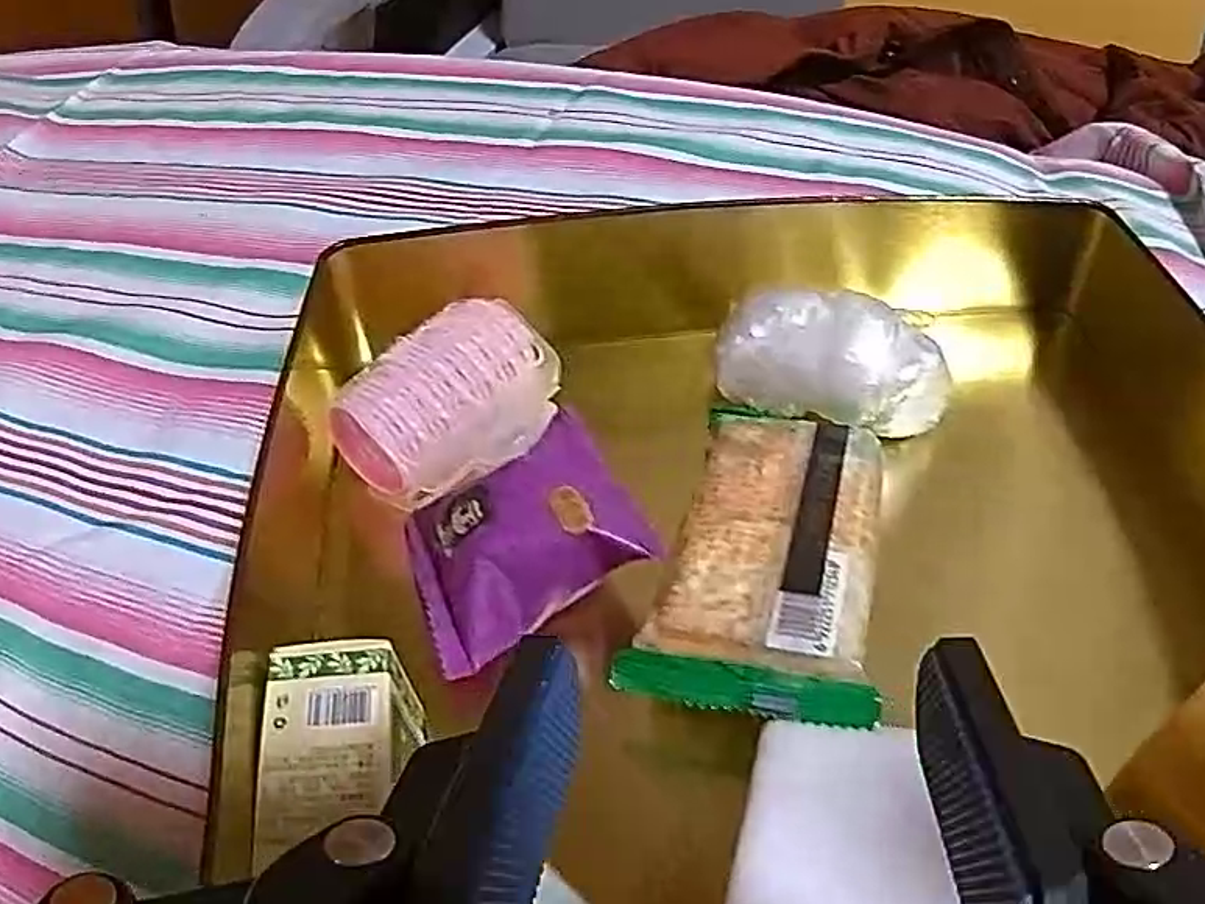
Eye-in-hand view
**To centre the rust-coloured garment at column 996, row 84 in the next shot, should the wrist yaw right or left?**
right

**The striped cloth at column 8, row 295 should sit in the middle of the final image. Trimming is not allowed, only adding canvas: which side, left or right?**
left

